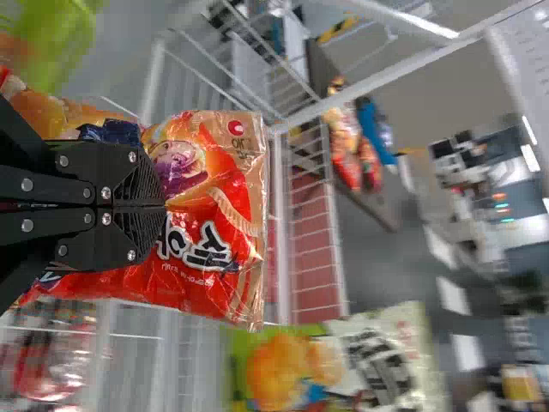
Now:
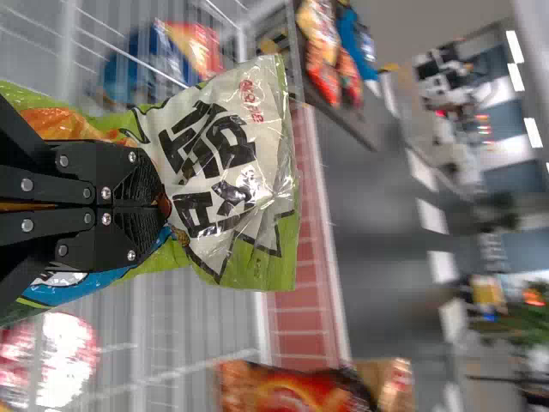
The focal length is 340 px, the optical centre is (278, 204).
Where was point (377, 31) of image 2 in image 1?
[395, 119]
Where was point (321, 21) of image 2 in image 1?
[343, 113]
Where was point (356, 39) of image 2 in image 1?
[375, 128]
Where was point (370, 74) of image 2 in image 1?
[389, 159]
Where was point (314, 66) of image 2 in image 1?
[337, 155]
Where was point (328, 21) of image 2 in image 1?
[350, 113]
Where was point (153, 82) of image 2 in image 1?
hidden
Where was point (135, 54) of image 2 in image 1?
hidden
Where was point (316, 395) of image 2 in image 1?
out of view
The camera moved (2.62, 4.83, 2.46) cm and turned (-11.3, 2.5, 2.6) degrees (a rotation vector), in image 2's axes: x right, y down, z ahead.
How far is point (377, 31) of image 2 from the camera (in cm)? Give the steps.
Same point in image 1: (395, 119)
Lens distortion: small
Without the rotation = (395, 119) rotated by (11.3, -2.5, -2.6) degrees = (381, 39)
Shift in y = 39 − 31 = 8 px, too small to triangulate
Estimated depth ≈ 203.7 cm
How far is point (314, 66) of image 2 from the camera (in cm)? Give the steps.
Same point in image 1: (337, 155)
Lens distortion: small
Without the rotation = (337, 155) rotated by (11.3, -2.5, -2.6) degrees = (320, 82)
Shift in y = 82 − 66 = 16 px
Pixels from centre = 82 − 204 = -122 px
Depth = (focal length × move down − pixels from centre × move ahead) / shift = (340 × 4.83 − (-122) × 2.46) / 16 = (1642.2 − (-300.12)) / 16 = 1942.32 / 16 = 121.4 cm
